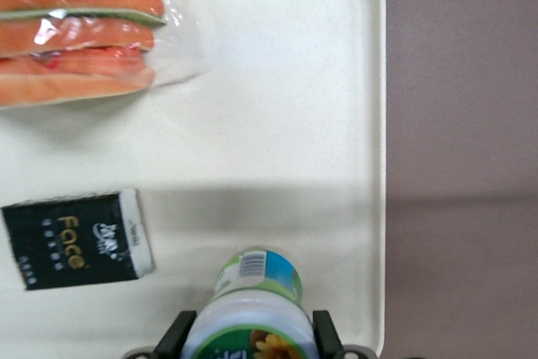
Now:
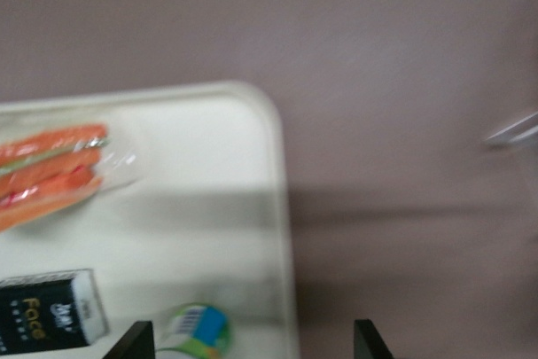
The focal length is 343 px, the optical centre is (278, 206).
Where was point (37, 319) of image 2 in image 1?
[75, 243]
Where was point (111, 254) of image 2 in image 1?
[162, 170]
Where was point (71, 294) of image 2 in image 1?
[117, 212]
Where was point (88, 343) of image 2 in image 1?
[136, 276]
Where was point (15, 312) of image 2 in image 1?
[48, 234]
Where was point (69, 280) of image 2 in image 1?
[115, 195]
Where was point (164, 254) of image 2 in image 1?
[228, 170]
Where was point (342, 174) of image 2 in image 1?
[455, 70]
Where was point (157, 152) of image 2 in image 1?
[227, 37]
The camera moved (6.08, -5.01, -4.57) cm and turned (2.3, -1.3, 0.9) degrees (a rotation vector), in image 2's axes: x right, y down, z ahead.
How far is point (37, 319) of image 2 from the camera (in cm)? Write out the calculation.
In image 1: (75, 243)
Lens distortion: small
Without the rotation = (75, 243) rotated by (-2.3, 1.3, -0.9) degrees = (85, 260)
Disparity in y = 260 - 319 = -59 px
Pixels from centre = 260 - 206 = 54 px
Depth = (focal length · move down - pixels from centre · move ahead) / disparity = (343 · (-5.01) - 54 · (-4.57)) / (-59) = (-1718.43 - (-246.78)) / (-59) = -1471.65 / (-59) = 24.9 cm
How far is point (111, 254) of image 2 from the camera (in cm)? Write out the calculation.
In image 1: (162, 170)
Lens distortion: small
Without the rotation = (162, 170) rotated by (-2.3, 1.3, -0.9) degrees = (171, 186)
Disparity in y = 186 - 254 = -68 px
Pixels from centre = 186 - 206 = -20 px
Depth = (focal length · move down - pixels from centre · move ahead) / disparity = (343 · (-5.01) - (-20) · (-4.57)) / (-68) = (-1718.43 - 91.4) / (-68) = -1809.83 / (-68) = 26.6 cm
